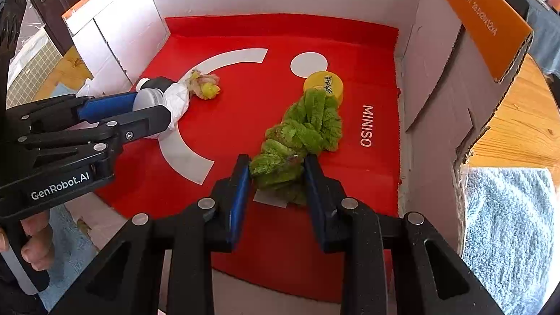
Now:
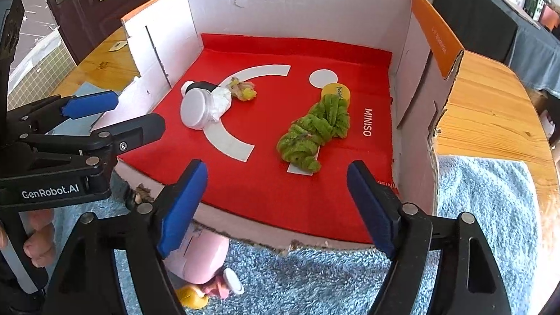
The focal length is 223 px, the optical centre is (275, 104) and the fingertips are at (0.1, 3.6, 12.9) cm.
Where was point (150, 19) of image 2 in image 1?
[99, 9]
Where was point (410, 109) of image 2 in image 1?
[427, 108]
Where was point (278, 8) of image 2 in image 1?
out of view
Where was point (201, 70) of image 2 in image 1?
[163, 62]
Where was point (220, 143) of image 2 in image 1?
[175, 157]
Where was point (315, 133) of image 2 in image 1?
[300, 149]
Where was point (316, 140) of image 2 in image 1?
[301, 158]
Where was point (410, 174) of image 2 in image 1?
[424, 202]
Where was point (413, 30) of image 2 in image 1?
out of view
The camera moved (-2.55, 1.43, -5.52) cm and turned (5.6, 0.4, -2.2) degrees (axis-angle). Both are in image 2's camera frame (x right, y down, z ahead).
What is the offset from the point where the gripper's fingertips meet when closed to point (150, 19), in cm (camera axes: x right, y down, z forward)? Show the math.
Match in image 1: (99, 9)
Lens distortion: too large to triangulate
Depth ≈ 21.0 cm
Right of the camera ≈ -14.2 cm
Down from the camera ≈ -9.6 cm
Offset = (right, down, depth) − fingertips = (-14.2, -9.6, 21.0) − (0.1, 3.6, 12.9) = (-14.3, -13.2, 8.1) cm
Between the fingers? no
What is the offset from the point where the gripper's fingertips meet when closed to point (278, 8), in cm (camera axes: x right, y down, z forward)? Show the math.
Match in image 1: out of view, so can't triangulate
Depth ≈ 24.6 cm
Right of the camera ≈ 0.3 cm
Down from the camera ≈ -11.4 cm
Offset = (right, down, depth) − fingertips = (0.3, -11.4, 24.6) − (0.1, 3.6, 12.9) = (0.2, -15.0, 11.7) cm
Between the fingers? no
